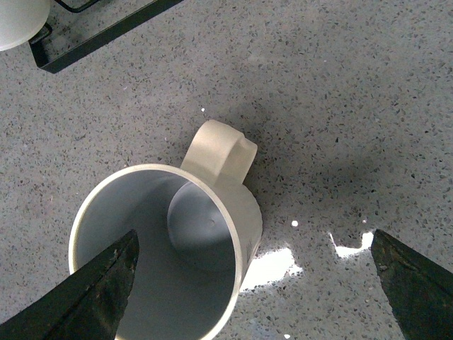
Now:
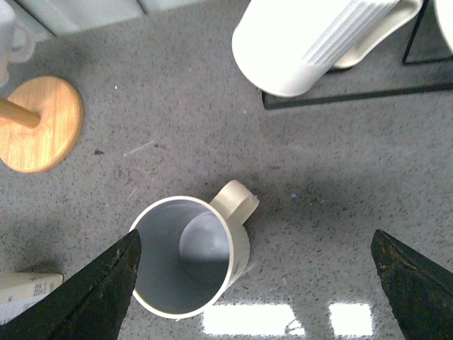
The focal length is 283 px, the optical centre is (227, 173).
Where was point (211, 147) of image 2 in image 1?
[13, 138]
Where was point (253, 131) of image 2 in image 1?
[47, 104]
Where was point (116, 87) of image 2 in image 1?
out of view
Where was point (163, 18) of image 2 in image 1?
out of view
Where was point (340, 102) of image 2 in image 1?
[123, 34]
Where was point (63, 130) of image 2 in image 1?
out of view
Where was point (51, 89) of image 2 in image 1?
out of view
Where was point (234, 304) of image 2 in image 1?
hidden
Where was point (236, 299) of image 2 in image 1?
hidden
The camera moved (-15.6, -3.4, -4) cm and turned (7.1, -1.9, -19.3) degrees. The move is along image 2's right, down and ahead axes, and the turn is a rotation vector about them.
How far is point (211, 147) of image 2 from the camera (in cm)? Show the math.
Same point in image 1: (13, 138)
Lens distortion: small
With the camera's turn undone = (13, 138) rotated by (-7.1, 1.9, 19.3) degrees = (48, 109)
Parallax in x = 48 - 211 = -163 px
Pixels from centre = 48 - 227 = -179 px
Depth = (focal length * move right - pixels from centre * move ahead) / parallax = (283 * (-15.6) - (-179) * (-4)) / (-163) = (-4414.8 - 716) / (-163) = -5130.8 / (-163) = 31.5 cm
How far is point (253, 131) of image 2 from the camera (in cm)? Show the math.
Same point in image 1: (47, 104)
Lens distortion: small
With the camera's turn undone = (47, 104) rotated by (-7.1, 1.9, 19.3) degrees = (91, 90)
Parallax in x = 91 - 253 = -162 px
Pixels from centre = 91 - 227 = -136 px
Depth = (focal length * move right - pixels from centre * move ahead) / parallax = (283 * (-15.6) - (-136) * (-4)) / (-162) = (-4414.8 - 544) / (-162) = -4958.8 / (-162) = 30.6 cm
